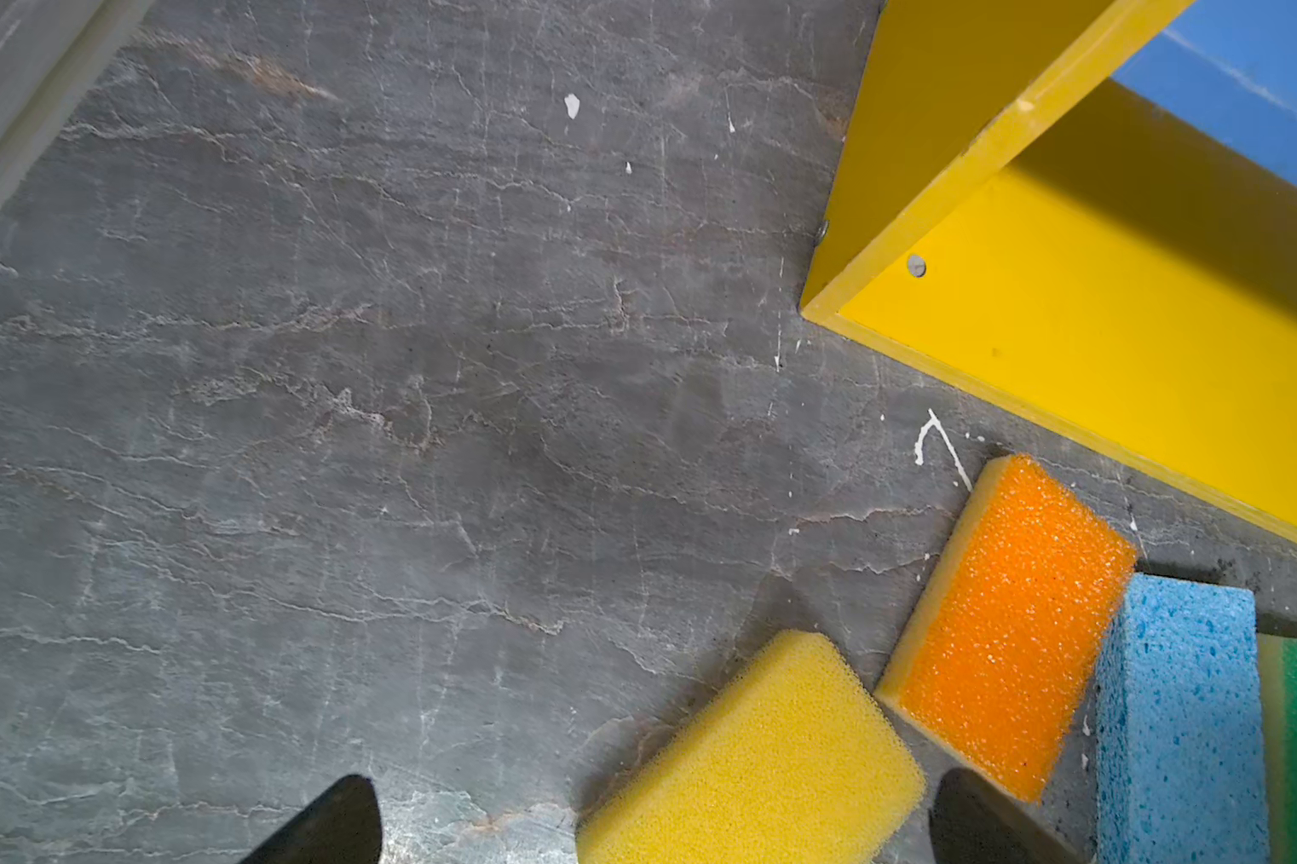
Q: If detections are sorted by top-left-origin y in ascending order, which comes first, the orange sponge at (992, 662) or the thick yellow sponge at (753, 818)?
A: the orange sponge
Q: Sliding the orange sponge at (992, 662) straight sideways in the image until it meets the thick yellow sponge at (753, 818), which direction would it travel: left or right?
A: left
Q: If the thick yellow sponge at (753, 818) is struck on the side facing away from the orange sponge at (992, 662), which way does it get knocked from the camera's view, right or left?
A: right
